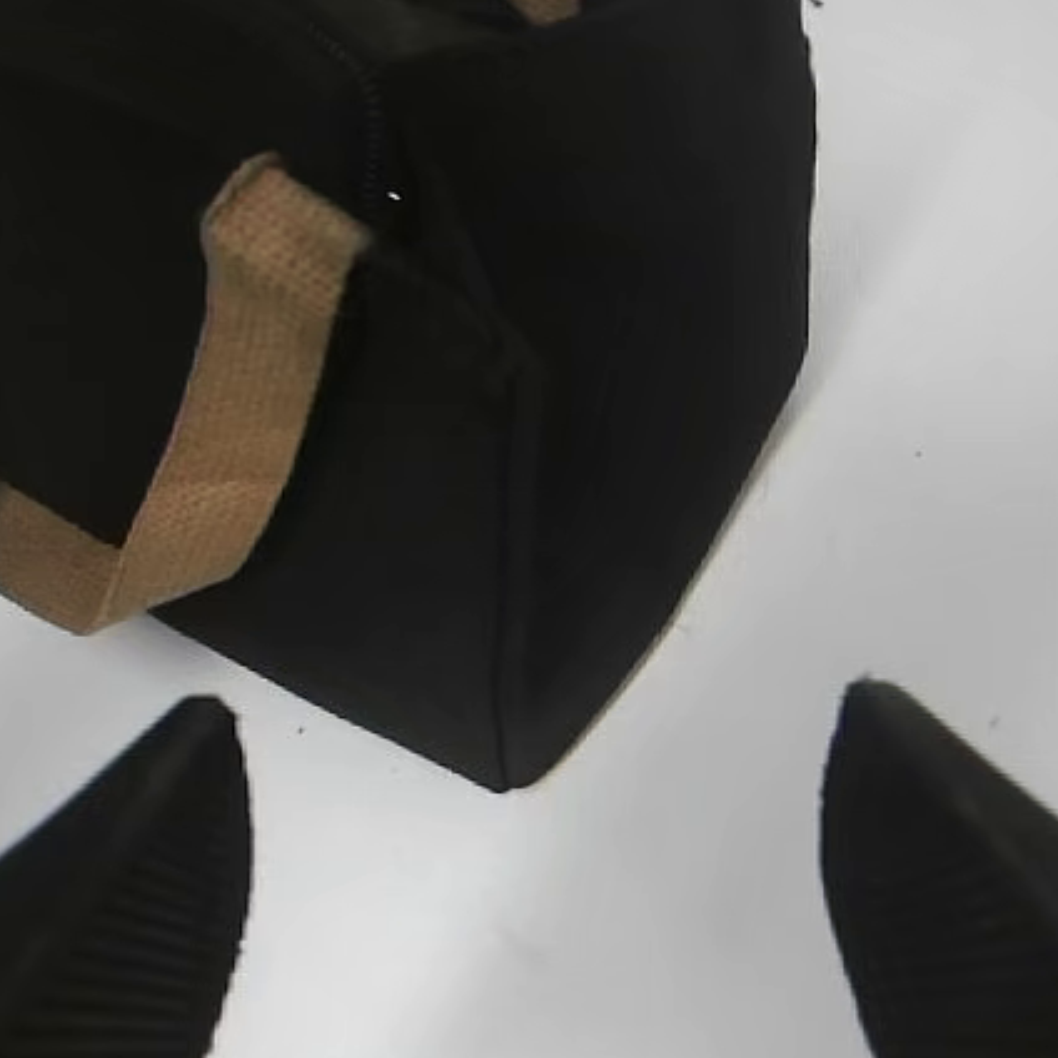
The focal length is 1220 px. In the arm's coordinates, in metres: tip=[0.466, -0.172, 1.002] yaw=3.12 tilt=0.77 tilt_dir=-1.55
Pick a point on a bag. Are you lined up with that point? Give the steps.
Bag: pixel (338, 325)
Going straight down, the gripper lands at: (564, 910)
Error right in the picture ≈ -0.033 m
Error up in the picture ≈ 0.080 m
Picture right, in the arm's axes = (cos(yaw), sin(yaw)) = (cos(3.12), sin(3.12)) = (-1.000, 0.022)
Picture up, in the arm's axes = (-sin(yaw), cos(yaw)) = (-0.022, -1.000)
Move = error right · picture right + error up · picture up = -0.033 · (-1.000, 0.022) + 0.080 · (-0.022, -1.000) = (0.031, -0.081) m
Target = tip + move = (0.466, -0.172) + (0.031, -0.081) = (0.497, -0.253) m
Distance to move = √(0.031² + (-0.081)²) = 0.087 m
Lined up (within 0.02 m)? 0.087 ≥ 0.02, so no
